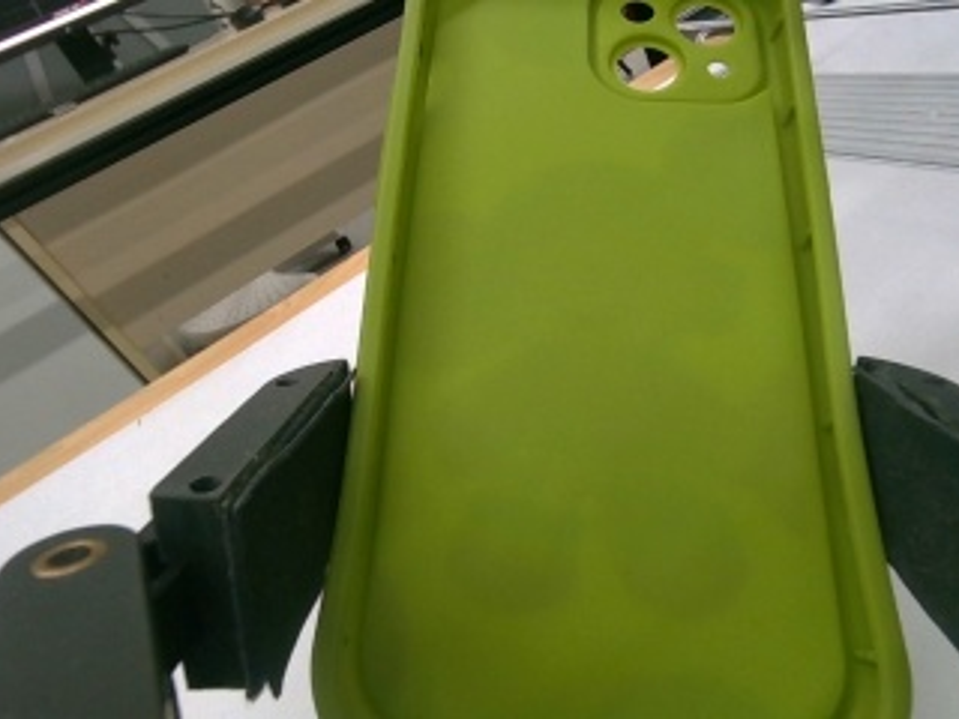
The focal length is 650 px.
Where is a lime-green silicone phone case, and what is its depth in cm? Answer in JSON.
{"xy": [606, 561], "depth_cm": 8.5}
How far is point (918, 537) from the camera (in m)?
0.078
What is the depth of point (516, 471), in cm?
8.9
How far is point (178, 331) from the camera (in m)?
1.808
